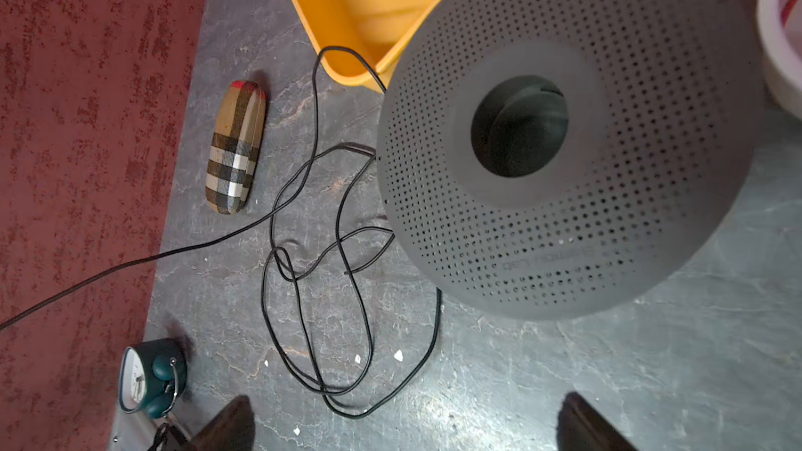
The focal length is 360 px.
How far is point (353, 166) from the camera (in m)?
0.364
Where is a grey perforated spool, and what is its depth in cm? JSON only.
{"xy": [593, 17], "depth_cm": 18.2}
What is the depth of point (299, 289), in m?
0.386
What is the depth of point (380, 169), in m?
0.256
